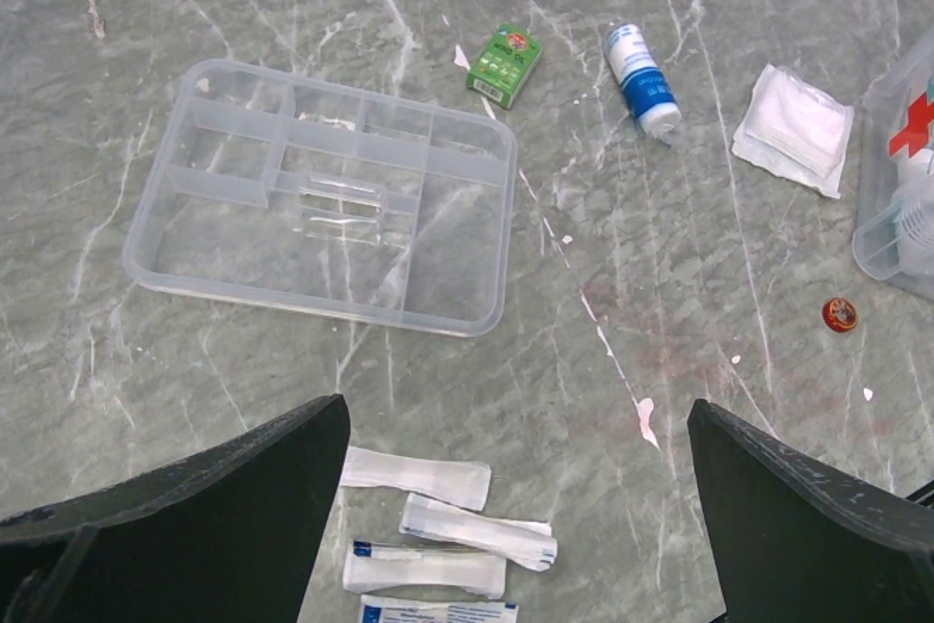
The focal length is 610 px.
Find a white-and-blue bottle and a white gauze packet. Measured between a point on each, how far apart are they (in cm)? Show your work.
White-and-blue bottle: pixel (655, 112), depth ≈ 44.4 cm
White gauze packet: pixel (383, 567), depth ≈ 31.1 cm
Difference across the image ≈ 32.9 cm
Depth difference = 44.4 − 31.1 = 13.3 cm
Total distance = √(difference across the image² + depth difference²) = √(32.9² + 13.3²) = 35.5 cm
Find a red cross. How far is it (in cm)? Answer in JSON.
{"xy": [912, 139], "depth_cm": 49.2}
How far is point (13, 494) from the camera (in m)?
0.289
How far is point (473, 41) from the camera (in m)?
0.458
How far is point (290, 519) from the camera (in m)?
0.117
